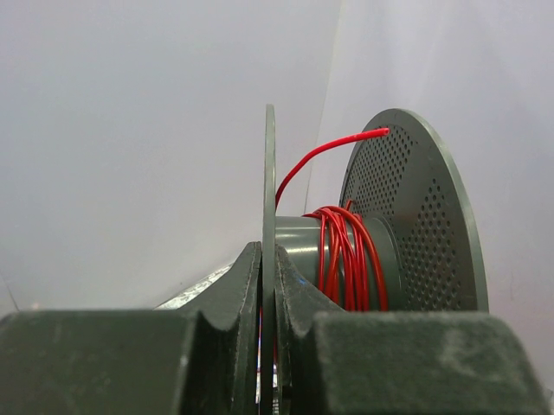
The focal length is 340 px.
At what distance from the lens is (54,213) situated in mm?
594

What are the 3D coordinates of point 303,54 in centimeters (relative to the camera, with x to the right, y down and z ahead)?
(7.9, -37.2, 80.7)

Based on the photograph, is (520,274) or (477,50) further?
(520,274)

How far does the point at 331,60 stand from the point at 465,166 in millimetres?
418

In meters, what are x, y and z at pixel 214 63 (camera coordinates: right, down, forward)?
(-0.110, -0.289, 0.664)

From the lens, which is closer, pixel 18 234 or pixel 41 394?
pixel 41 394

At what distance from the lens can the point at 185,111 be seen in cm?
67.2

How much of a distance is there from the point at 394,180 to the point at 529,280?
0.729m

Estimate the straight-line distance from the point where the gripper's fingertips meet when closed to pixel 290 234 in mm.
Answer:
19

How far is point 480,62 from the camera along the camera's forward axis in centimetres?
62.7

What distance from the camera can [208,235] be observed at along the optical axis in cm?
88.4

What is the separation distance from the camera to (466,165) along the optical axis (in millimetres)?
705

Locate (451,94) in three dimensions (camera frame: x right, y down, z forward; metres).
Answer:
(0.367, -0.235, 0.681)

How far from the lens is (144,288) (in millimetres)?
821

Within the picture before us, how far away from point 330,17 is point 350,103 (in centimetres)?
20.7

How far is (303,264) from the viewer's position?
0.158 metres

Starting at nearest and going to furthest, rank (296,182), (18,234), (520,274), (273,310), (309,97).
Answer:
(273,310) → (18,234) → (520,274) → (309,97) → (296,182)

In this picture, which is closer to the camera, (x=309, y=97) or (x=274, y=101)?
(x=274, y=101)

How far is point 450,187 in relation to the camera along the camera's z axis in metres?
0.120

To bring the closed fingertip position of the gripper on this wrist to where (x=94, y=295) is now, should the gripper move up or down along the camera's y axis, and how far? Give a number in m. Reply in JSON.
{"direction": "down", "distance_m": 0.166}

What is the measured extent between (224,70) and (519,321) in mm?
828

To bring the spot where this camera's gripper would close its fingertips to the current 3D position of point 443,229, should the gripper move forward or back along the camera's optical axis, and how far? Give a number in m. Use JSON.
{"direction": "back", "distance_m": 0.027}

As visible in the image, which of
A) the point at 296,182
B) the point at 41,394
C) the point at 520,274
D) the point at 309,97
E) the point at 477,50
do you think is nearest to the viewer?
the point at 41,394

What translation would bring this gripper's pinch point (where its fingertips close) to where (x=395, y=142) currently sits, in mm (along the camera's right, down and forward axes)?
(62, -51, 16)

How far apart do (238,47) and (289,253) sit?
634 millimetres

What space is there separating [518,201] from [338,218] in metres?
0.665

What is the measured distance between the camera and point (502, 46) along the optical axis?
1.958ft
